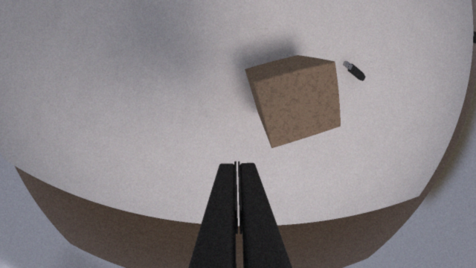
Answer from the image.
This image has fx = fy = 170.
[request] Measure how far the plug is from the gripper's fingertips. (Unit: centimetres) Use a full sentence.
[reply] The gap between the jaw tips and the plug is about 22.4 cm.
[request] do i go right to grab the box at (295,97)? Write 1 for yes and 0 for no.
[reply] 1
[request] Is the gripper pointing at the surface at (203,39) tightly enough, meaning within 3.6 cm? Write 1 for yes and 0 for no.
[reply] 0
